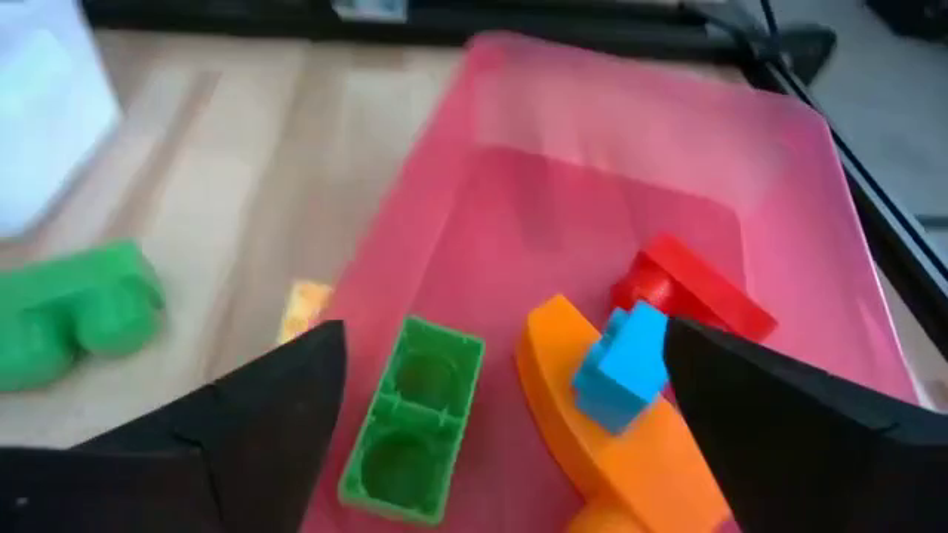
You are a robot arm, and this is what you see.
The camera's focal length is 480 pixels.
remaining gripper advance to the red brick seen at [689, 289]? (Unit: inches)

3.8 inches

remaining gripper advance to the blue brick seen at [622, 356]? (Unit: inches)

1.4 inches

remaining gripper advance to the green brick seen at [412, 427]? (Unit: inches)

1.3 inches

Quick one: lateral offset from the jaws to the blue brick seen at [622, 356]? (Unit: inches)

1.4 inches to the right

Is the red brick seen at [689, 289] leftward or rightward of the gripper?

Right

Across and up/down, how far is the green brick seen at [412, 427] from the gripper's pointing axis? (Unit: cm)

3.0 centimetres to the left, 4.9 centimetres down

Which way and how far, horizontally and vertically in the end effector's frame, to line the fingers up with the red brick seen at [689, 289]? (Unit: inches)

3.3 inches to the right, 1.1 inches down

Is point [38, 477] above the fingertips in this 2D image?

No

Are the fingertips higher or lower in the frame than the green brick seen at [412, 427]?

Higher

